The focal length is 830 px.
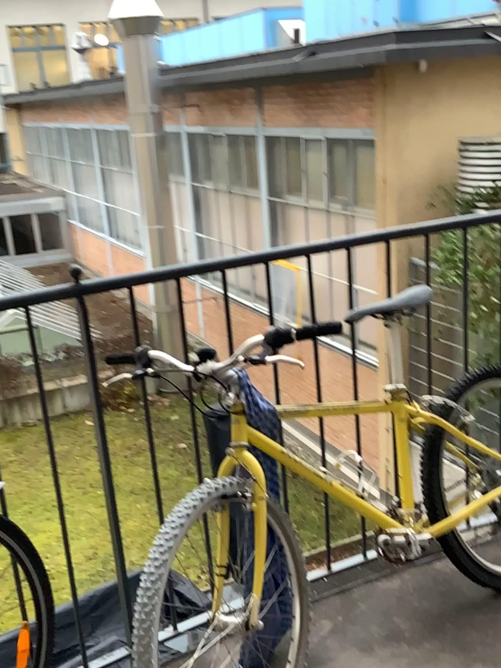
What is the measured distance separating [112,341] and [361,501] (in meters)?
0.74

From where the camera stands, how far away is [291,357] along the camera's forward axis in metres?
2.06

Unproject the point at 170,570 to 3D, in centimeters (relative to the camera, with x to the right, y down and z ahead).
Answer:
(-22, 66, 228)

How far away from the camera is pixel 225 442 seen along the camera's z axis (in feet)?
6.45

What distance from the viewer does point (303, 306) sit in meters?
2.28

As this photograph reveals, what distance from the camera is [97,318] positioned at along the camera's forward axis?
6.36 ft

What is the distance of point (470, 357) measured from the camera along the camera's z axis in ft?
7.95

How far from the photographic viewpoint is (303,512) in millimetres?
2120

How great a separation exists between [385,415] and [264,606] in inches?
23.1

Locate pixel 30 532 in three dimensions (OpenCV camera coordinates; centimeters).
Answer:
(-52, 47, 192)

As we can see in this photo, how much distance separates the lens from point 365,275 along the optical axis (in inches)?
90.2

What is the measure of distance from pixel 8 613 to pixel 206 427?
0.62 meters

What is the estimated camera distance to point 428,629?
214 cm

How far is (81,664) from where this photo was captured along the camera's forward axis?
1.97 metres

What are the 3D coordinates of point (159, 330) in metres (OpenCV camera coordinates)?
(-0.22, -0.01, 2.01)
